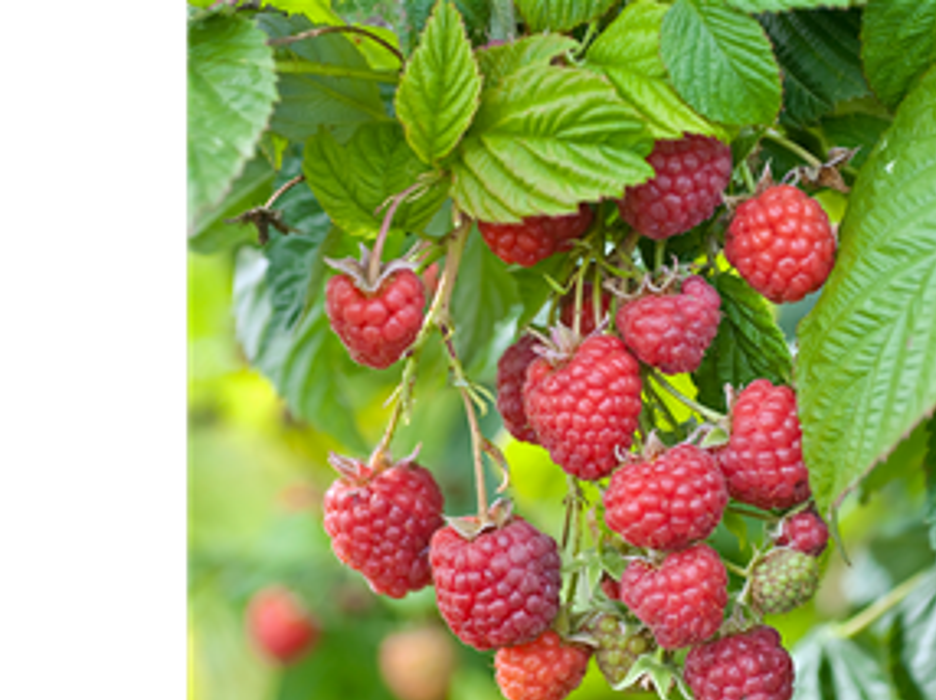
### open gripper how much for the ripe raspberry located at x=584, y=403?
1.9cm.

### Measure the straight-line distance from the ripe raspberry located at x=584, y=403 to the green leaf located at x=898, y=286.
5.5cm.

